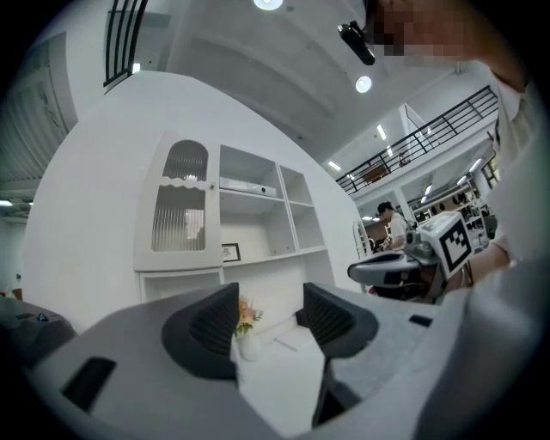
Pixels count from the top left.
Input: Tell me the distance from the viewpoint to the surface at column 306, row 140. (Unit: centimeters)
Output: Depth: 464.4 cm.
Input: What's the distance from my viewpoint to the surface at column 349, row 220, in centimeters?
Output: 192.1 cm from the camera.
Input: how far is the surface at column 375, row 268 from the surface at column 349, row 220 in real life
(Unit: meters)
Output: It comes to 2.071 m.
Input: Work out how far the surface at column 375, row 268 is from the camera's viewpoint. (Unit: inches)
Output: 5.8 in or so.
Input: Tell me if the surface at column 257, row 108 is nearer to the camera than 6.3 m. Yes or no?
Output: yes
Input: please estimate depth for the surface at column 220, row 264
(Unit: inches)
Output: Depth: 16.8 in.
